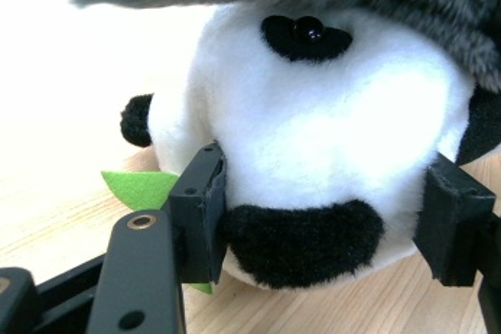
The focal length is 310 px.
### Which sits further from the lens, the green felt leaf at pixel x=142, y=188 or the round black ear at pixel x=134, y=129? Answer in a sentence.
From the camera's viewpoint, the farther of the round black ear at pixel x=134, y=129 and the green felt leaf at pixel x=142, y=188 is the round black ear.

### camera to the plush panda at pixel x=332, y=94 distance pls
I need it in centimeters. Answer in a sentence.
Relative to the camera, the plush panda at pixel x=332, y=94 sits at a depth of 9.6 cm.

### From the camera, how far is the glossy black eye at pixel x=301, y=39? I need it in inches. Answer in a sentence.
Measured from the camera, the glossy black eye at pixel x=301, y=39 is 4.0 in away.

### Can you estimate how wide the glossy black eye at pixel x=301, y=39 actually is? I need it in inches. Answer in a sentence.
The width of the glossy black eye at pixel x=301, y=39 is 0.6 in.

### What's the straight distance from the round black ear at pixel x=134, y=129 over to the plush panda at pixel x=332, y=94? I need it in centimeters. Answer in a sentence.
Between the round black ear at pixel x=134, y=129 and the plush panda at pixel x=332, y=94, the distance is 10.5 cm.

